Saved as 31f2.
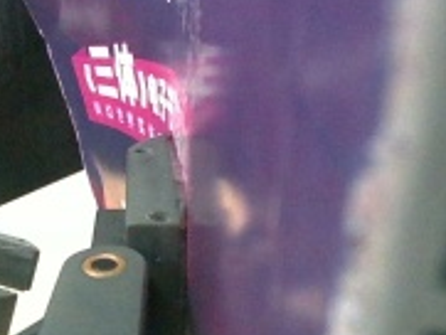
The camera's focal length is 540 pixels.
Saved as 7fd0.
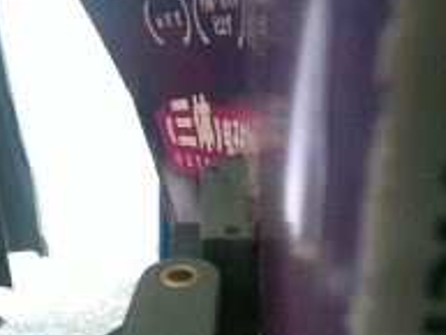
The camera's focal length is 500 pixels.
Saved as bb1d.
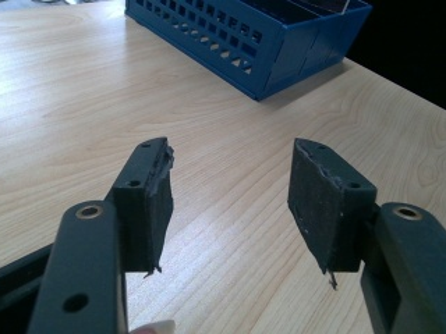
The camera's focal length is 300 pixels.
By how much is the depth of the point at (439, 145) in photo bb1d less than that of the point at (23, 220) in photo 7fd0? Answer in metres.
1.51 m
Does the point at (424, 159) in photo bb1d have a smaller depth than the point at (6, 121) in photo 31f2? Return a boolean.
true
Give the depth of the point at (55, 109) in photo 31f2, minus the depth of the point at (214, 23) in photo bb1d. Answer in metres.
1.11 m
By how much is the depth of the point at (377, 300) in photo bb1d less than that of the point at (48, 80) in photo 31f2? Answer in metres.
1.35 m
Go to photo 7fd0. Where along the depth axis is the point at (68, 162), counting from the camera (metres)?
1.87 m
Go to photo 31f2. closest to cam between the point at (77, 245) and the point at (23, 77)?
the point at (77, 245)
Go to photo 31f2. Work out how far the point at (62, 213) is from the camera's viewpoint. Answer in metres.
0.57 m
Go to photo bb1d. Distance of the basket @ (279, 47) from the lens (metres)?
0.31 m
